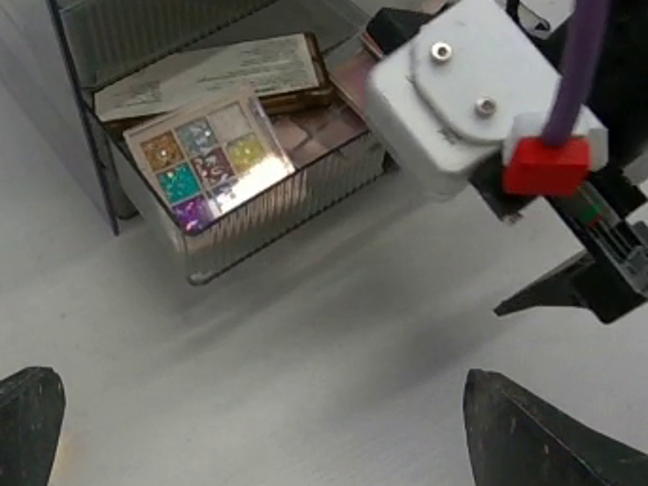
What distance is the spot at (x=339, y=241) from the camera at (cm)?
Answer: 45.4 centimetres
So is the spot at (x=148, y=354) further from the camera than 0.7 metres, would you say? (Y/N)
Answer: N
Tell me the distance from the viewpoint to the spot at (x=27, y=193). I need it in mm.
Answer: 456 millimetres
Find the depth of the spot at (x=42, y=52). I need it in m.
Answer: 0.361 metres
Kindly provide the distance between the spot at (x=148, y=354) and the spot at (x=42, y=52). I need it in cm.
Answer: 16.4 centimetres
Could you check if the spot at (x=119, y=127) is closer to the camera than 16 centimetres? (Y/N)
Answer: N
